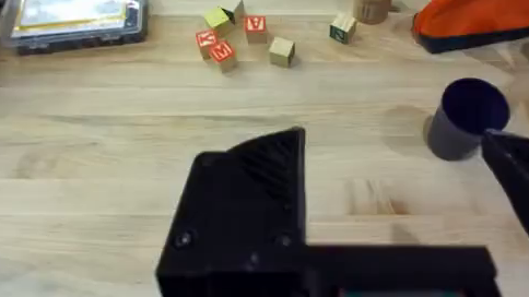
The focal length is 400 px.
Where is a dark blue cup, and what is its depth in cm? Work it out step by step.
Pixel: (473, 111)
Edge pixels: (428, 143), (498, 89)
Apparent size = √((498 − 428)² + (143 − 89)²) = 88 px
Physical size ≈ 11.0 cm
Depth = focal length × physical size / apparent size = 400 × 11.0 / 88 = 50.0 cm
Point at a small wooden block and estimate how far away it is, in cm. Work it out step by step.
Pixel: (281, 50)
Edge pixels: (278, 64), (285, 39)
Apparent size = √((285 − 278)² + (64 − 39)²) = 26 px
Physical size ≈ 3.8 cm
Depth = focal length × physical size / apparent size = 400 × 3.8 / 26 = 58.5 cm
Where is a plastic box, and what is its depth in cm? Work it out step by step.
Pixel: (70, 11)
Edge pixels: (1, 18), (146, 3)
Apparent size = √((146 − 1)² + (18 − 3)²) = 146 px
Physical size ≈ 22.7 cm
Depth = focal length × physical size / apparent size = 400 × 22.7 / 146 = 62.2 cm
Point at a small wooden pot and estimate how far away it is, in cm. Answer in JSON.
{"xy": [371, 6], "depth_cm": 60.2}
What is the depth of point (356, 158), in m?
0.53
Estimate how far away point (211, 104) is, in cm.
56.9
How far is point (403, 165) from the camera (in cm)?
52.4
